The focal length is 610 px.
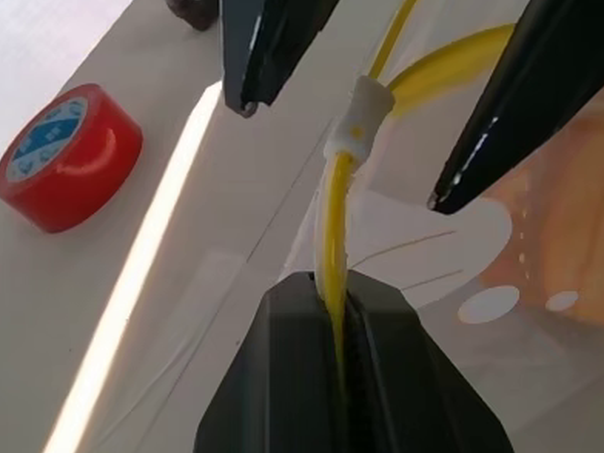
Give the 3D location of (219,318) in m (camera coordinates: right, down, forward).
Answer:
(-0.041, 0.045, 0.296)

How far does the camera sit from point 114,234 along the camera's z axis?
40.0cm

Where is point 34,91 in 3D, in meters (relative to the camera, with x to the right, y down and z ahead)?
(-0.360, -0.182, 0.803)

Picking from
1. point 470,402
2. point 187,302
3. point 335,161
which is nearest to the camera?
point 470,402

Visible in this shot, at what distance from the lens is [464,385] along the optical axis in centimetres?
6.8

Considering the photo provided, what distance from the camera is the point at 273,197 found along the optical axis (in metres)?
0.331

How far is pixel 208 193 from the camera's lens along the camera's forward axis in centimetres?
36.9

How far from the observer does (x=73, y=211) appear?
43.0 centimetres

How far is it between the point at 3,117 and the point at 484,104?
0.821 metres

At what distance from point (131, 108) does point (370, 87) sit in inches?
17.63

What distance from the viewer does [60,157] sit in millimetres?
414

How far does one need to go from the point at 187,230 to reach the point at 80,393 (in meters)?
0.109

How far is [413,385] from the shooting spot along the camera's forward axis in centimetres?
6.6

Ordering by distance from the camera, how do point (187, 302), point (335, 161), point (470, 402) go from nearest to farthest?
point (470, 402)
point (335, 161)
point (187, 302)

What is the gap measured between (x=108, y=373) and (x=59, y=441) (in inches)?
1.64

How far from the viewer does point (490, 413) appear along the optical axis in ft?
0.218

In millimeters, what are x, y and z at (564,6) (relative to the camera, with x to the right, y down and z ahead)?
(30, -25, 72)

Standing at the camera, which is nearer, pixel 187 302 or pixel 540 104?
pixel 540 104

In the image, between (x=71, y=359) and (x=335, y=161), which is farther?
(x=71, y=359)

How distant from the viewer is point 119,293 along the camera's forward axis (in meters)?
0.354

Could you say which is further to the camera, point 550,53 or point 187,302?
point 187,302

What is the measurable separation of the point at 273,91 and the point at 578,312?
0.131 metres

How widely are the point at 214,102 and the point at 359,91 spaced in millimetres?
356
